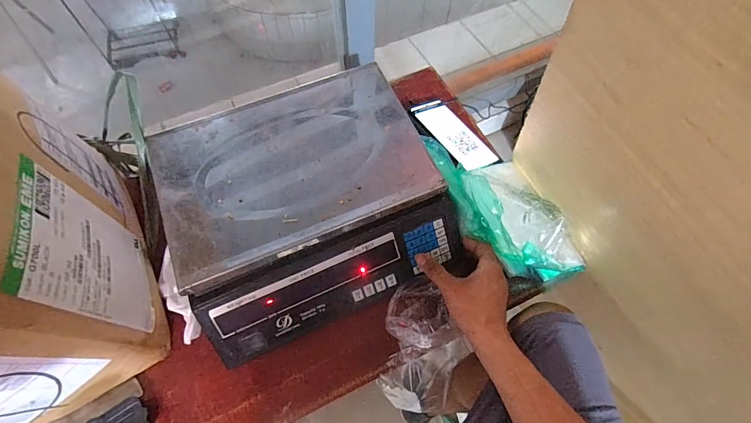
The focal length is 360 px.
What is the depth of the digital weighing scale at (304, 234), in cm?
49.5
